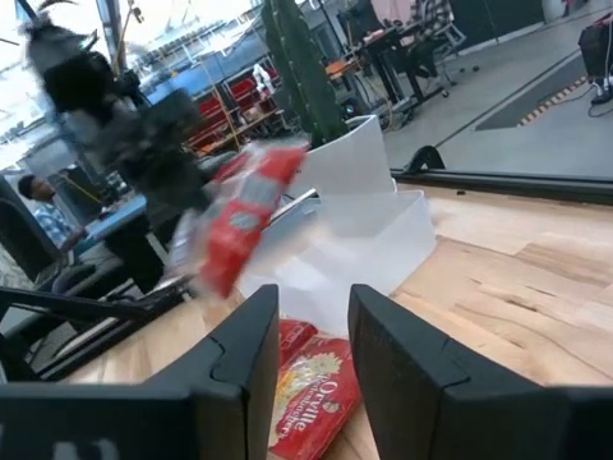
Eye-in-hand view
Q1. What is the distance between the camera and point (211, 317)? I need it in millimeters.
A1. 593 mm

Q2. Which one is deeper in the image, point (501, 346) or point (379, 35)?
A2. Point (379, 35)

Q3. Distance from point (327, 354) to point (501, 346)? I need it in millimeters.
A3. 138 mm

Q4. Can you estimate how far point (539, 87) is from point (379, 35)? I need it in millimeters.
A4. 1387 mm

